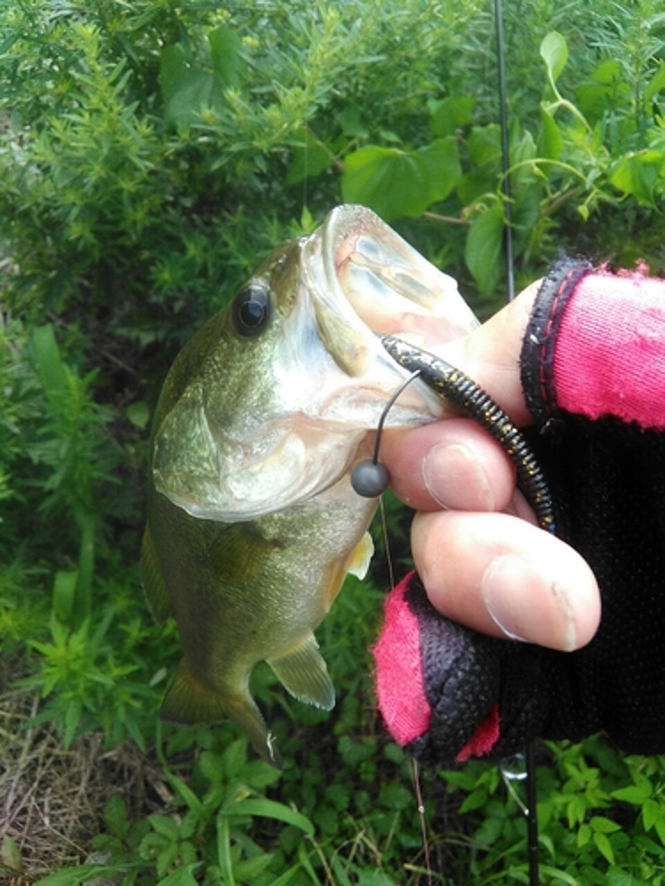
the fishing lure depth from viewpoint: 247 millimeters
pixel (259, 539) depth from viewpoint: 304 millimeters
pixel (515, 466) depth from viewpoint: 253 millimeters
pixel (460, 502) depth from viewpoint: 256 millimeters
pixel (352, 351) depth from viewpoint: 258 millimeters
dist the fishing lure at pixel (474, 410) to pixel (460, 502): 23 millimeters
